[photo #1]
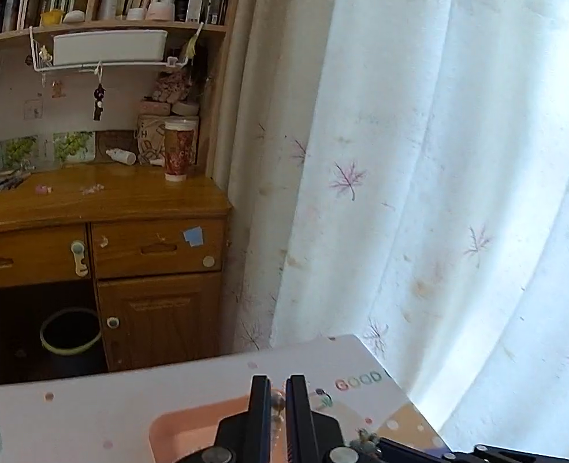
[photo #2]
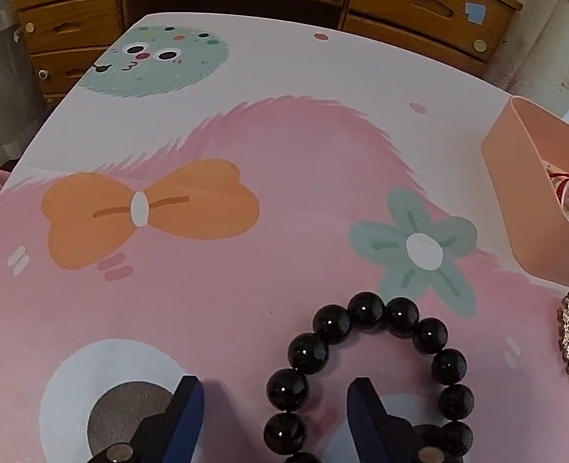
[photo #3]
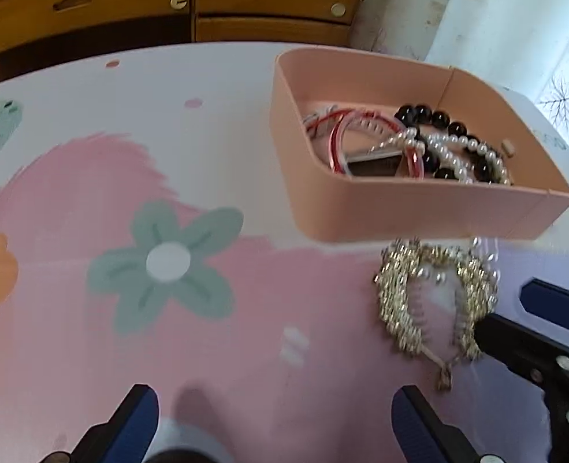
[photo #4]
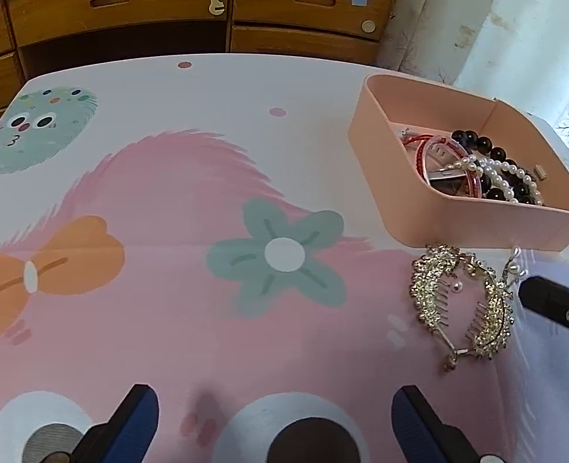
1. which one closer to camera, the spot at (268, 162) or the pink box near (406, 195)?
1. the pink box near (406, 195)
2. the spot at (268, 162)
1. the pink box near (406, 195)
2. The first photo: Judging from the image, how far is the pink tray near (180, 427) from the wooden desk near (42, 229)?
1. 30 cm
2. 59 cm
2. 59 cm
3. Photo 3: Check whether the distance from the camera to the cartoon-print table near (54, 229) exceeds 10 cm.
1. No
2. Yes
2. Yes
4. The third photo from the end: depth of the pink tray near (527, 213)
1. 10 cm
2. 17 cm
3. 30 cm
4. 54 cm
2. 17 cm
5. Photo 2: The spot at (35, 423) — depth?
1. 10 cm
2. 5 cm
1. 10 cm
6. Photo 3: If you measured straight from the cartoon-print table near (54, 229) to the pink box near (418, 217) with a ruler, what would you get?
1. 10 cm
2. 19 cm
2. 19 cm
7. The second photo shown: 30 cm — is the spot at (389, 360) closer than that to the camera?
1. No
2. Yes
2. Yes
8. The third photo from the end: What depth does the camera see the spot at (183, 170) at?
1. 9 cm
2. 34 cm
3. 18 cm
3. 18 cm
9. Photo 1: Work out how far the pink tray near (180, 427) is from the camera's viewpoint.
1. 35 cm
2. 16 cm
1. 35 cm
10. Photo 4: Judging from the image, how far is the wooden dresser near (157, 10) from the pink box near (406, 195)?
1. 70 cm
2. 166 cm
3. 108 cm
1. 70 cm
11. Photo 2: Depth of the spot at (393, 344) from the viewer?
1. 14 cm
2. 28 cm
1. 14 cm
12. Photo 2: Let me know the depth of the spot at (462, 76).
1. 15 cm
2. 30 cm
2. 30 cm
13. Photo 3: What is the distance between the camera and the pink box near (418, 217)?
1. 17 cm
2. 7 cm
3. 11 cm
1. 17 cm
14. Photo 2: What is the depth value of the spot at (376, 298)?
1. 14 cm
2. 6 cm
1. 14 cm
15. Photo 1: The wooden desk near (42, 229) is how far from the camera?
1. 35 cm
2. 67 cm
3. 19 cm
2. 67 cm
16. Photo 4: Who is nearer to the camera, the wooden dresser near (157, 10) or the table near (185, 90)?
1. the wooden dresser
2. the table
2. the table
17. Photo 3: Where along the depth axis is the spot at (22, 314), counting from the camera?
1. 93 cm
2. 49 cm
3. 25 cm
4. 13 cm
4. 13 cm
